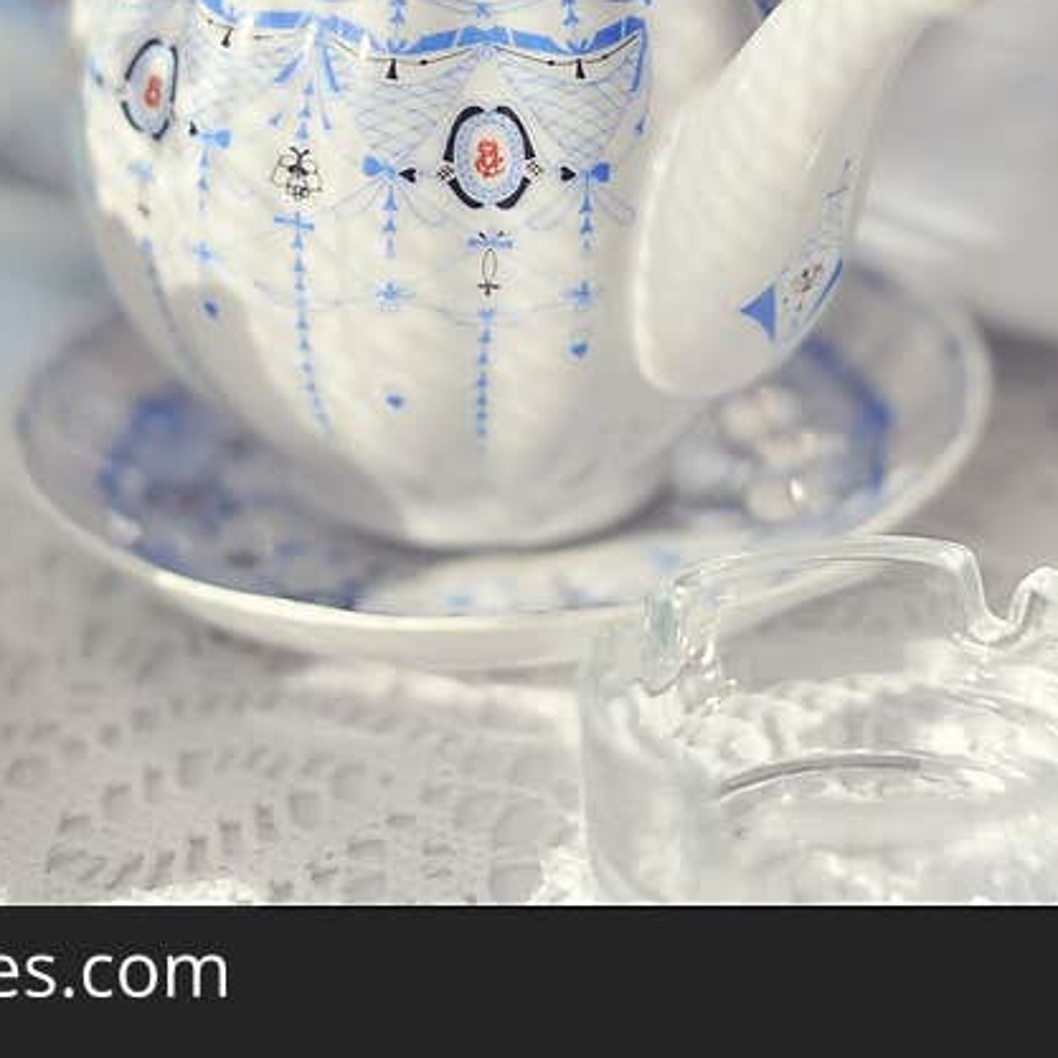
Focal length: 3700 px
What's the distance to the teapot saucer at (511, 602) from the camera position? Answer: 60.3 cm from the camera.
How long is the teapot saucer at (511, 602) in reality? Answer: around 15.6 cm
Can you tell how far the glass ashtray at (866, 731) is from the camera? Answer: The glass ashtray at (866, 731) sits about 55.4 cm away.
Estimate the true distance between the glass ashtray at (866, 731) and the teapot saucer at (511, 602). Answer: Somewhere around 7.4 cm.
